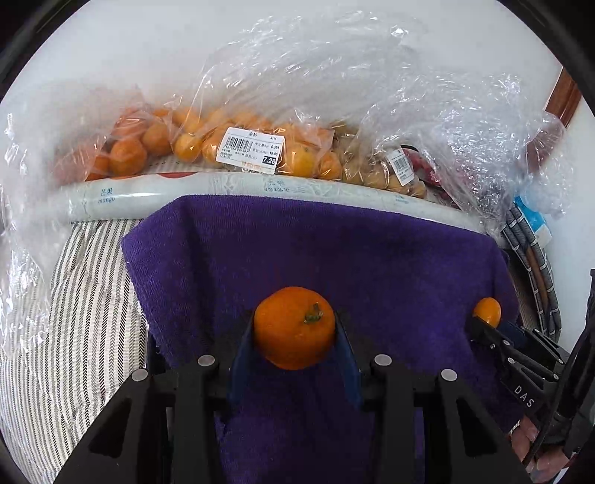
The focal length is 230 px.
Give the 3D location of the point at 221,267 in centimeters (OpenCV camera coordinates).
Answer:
(-4.5, 0.6, 13.7)

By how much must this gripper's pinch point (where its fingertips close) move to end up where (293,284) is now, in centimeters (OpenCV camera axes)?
(0.0, -1.8, 1.6)

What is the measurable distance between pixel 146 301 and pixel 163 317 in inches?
0.45

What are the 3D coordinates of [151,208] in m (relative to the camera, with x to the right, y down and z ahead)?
(-0.101, -0.035, 0.137)

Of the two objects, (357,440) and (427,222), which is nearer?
(357,440)

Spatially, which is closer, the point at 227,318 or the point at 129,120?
the point at 227,318

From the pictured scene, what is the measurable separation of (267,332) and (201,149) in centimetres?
17.4

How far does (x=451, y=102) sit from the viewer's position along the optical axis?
0.579ft

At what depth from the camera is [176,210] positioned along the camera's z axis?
121mm

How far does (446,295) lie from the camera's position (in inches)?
6.73

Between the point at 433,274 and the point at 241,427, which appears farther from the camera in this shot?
the point at 433,274

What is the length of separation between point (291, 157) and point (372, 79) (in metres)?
0.141

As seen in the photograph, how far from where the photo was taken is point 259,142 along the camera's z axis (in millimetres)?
184

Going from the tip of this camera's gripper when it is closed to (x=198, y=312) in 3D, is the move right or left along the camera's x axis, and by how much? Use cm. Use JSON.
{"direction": "left", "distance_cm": 5.2}

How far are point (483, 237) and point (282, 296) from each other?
0.781ft

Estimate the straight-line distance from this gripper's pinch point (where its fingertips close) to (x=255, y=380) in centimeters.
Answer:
4.3

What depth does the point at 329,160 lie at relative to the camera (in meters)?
0.200

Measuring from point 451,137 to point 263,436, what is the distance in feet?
1.105

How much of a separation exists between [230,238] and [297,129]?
13.1 cm

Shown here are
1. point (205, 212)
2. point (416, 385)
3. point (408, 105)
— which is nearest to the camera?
point (416, 385)

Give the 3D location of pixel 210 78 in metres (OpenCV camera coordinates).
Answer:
(-0.084, -0.181, 0.166)

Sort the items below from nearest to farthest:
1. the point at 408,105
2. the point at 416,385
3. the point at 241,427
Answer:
1. the point at 416,385
2. the point at 241,427
3. the point at 408,105

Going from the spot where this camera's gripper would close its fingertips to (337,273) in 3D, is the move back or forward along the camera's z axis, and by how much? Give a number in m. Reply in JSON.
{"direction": "forward", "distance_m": 0.028}

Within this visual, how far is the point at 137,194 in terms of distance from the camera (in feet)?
0.429

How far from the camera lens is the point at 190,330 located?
4.18 inches

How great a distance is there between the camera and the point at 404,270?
6.83 inches

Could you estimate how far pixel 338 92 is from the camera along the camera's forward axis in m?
0.195
